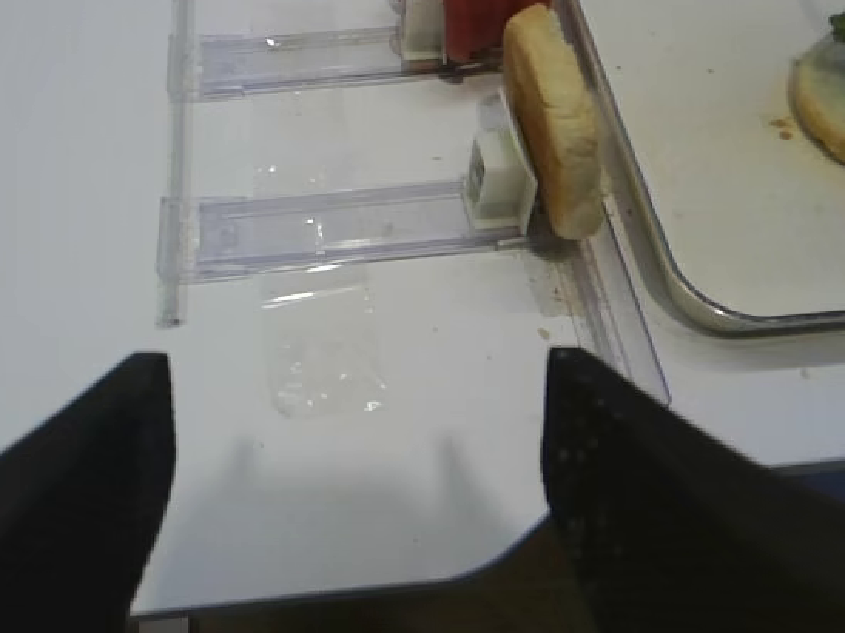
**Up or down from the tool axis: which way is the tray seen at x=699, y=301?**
down

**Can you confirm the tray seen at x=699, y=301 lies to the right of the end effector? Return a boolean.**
true

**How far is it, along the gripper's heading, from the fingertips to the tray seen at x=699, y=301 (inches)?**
about 6 inches

